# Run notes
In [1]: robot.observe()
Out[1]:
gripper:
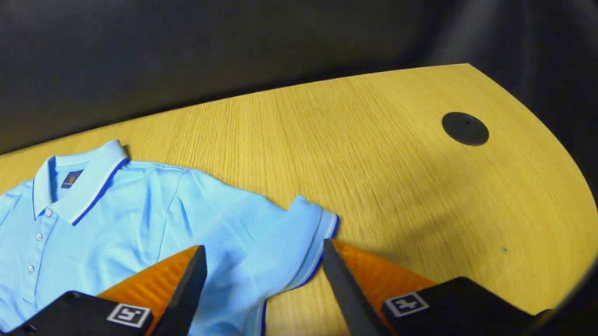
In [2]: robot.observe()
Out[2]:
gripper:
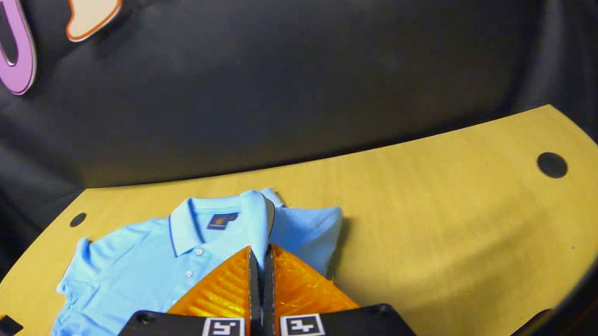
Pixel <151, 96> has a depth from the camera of 302 millimeters.
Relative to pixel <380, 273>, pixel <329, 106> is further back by 119 millimeters.
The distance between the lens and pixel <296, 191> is 336 millimeters.
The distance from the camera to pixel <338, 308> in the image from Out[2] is 85 millimeters.
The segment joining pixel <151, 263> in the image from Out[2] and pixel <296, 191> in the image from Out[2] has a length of 227 millimeters.
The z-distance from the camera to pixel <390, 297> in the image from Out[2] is 175 millimeters.
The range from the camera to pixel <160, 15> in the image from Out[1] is 182 millimeters.
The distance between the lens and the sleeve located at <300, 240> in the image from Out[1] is 153 millimeters.
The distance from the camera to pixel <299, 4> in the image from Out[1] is 213 millimeters.
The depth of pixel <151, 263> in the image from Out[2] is 268 millimeters.
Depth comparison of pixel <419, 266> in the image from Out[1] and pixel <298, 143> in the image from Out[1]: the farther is pixel <298, 143> in the image from Out[1].
